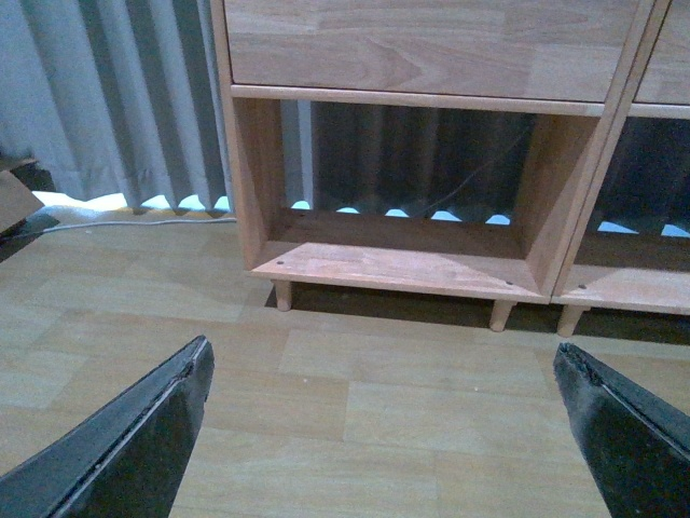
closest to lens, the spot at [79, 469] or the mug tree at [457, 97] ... not found
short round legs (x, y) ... [283, 295]
